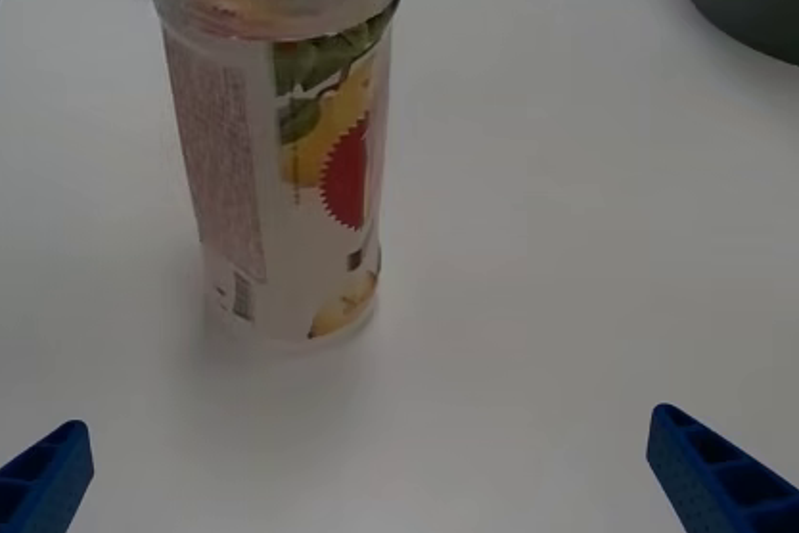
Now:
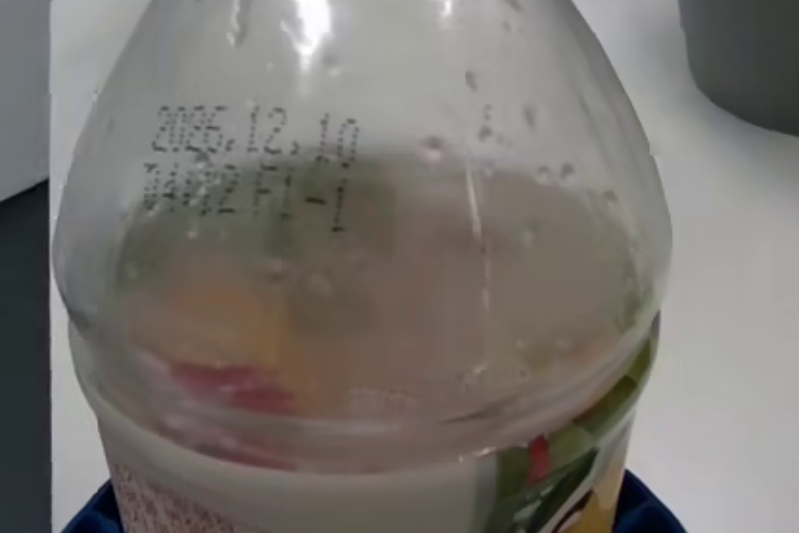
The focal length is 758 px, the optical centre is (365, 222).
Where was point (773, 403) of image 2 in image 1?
[682, 209]
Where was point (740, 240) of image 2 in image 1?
[689, 101]
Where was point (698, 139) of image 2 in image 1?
[676, 27]
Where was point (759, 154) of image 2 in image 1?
[723, 52]
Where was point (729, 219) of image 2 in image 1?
[684, 85]
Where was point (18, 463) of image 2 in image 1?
out of view
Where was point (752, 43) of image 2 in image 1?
out of view
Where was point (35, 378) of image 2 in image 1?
out of view
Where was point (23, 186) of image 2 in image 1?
out of view
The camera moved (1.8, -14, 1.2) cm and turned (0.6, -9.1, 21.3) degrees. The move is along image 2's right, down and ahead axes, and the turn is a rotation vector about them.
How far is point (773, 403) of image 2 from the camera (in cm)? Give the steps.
Match in image 1: (682, 209)
Lens distortion: small
With the camera's turn undone = (682, 209) rotated by (-0.6, 9.1, -21.3) degrees = (804, 69)
Disparity in y = 69 - 403 = -334 px
Pixels from centre = 69 - 222 = -153 px
Depth = (focal length * move down - pixels from centre * move ahead) / disparity = (758 * (-14) - (-153) * 1.2) / (-334) = (-10612 - (-183.6)) / (-334) = -10428.4 / (-334) = 31.2 cm
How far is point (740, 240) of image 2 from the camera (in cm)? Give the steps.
Match in image 1: (689, 101)
Lens distortion: small
With the camera's turn undone = (689, 101) rotated by (-0.6, 9.1, -21.3) degrees = (766, -41)
Disparity in y = -41 - 240 = -281 px
Pixels from centre = -41 - 222 = -263 px
Depth = (focal length * move down - pixels from centre * move ahead) / disparity = (758 * (-14) - (-263) * 1.2) / (-281) = (-10612 - (-315.6)) / (-281) = -10296.4 / (-281) = 36.6 cm
